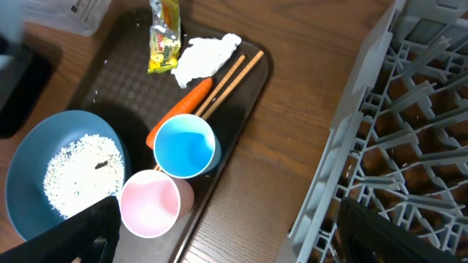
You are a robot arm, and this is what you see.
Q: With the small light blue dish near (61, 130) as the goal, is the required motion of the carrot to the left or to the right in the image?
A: left
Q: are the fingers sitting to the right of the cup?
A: yes
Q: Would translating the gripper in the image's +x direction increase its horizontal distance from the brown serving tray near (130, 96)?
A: yes
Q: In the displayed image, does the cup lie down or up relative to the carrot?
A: down
